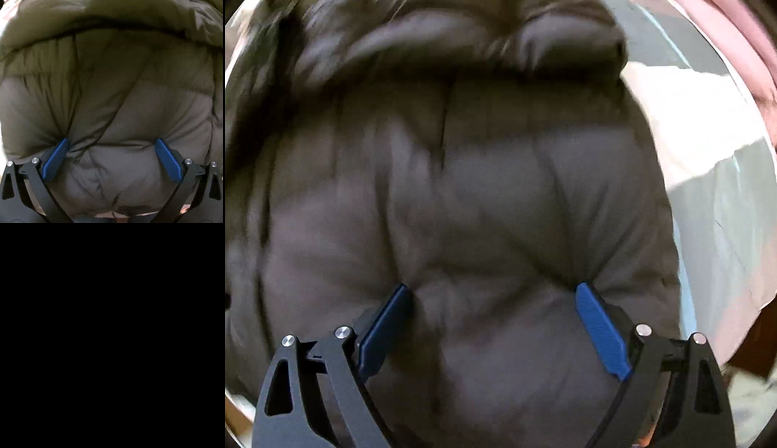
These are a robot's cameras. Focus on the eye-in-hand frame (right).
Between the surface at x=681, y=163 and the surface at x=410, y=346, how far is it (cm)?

Approx. 27.3 centimeters

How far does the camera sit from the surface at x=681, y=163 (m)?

Approx. 0.170 meters

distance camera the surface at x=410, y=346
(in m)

Approx. 0.096 meters

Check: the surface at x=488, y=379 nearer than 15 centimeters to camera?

Yes

